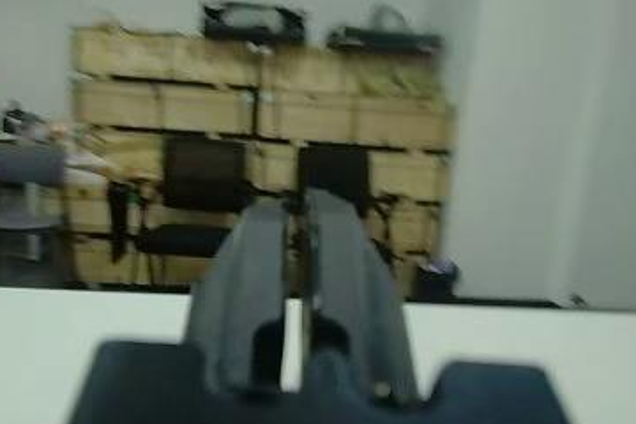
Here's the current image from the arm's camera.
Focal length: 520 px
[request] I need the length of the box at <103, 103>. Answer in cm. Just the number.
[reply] 45.9
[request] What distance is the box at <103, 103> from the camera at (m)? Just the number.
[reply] 2.759
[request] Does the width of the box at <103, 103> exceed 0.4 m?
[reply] no
